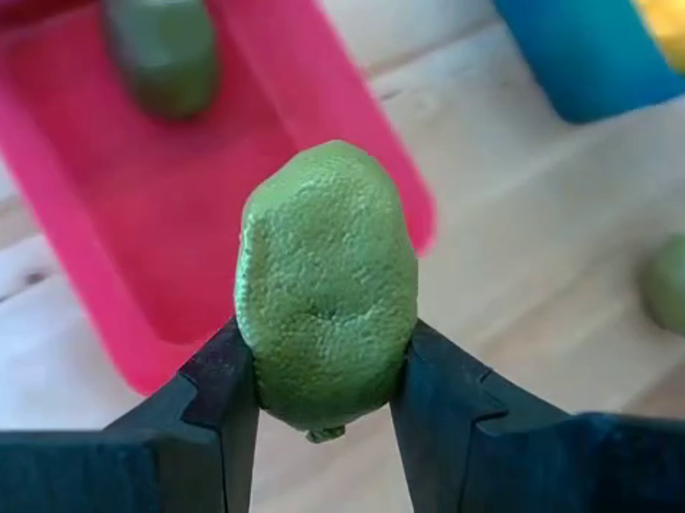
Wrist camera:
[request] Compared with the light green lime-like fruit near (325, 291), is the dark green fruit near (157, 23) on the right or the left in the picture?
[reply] Left
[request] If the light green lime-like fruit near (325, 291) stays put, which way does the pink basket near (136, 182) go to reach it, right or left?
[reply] Right
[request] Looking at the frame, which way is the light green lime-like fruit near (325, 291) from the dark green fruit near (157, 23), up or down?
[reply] Down
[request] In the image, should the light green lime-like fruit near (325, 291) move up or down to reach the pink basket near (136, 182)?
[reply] Up
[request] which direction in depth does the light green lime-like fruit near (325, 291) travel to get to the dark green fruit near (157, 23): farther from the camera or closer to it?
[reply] Farther
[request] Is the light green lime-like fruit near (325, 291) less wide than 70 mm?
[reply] Yes
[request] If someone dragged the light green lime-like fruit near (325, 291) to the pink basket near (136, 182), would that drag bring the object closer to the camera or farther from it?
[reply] Farther
